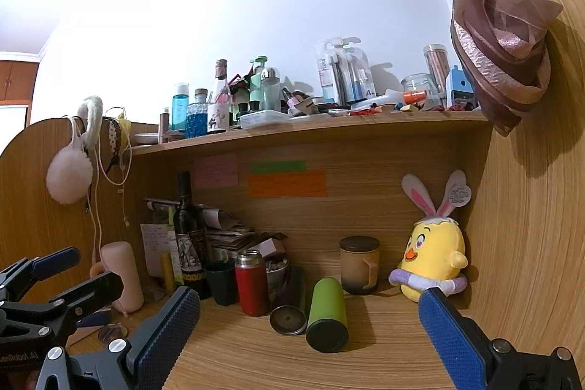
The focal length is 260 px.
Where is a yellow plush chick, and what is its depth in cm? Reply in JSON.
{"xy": [435, 246], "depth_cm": 44.5}
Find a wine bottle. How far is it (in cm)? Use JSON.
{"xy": [190, 225], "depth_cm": 53.2}
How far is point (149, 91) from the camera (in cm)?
72.7
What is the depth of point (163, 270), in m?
0.587
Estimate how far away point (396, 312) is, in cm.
47.3
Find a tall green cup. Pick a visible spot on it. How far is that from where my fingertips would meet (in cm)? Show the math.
Where the fingertips would meet: pixel (310, 289), depth: about 12.9 cm
Tall green cup: pixel (328, 326), depth: about 36.5 cm
Forward = object depth - fingertip depth = 36.5 - 12.9 = 23.6 cm
Right of the fingertips: about 2.9 cm
Down from the fingertips: about 12.7 cm
Total distance = sqrt(forward^2 + right^2 + down^2) = sqrt(23.6^2 + 2.9^2 + 12.7^2) = 27.0 cm
